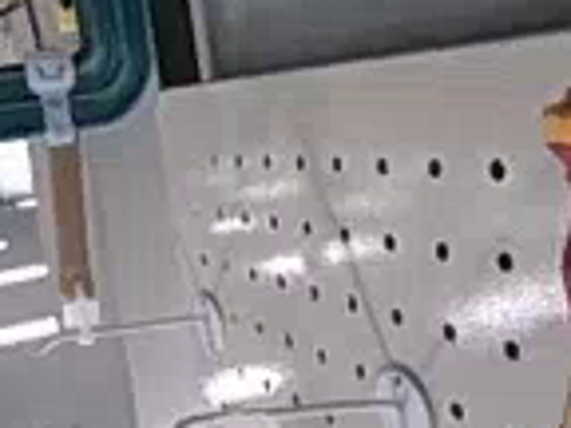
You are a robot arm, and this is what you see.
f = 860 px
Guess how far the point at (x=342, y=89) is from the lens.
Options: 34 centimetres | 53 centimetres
34 centimetres
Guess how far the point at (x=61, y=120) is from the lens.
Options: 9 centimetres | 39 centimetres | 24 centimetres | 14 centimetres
14 centimetres
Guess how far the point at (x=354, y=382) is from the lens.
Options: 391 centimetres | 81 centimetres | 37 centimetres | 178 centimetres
37 centimetres
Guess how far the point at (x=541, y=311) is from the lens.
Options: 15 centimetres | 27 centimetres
27 centimetres
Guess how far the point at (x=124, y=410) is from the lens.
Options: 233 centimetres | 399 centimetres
233 centimetres
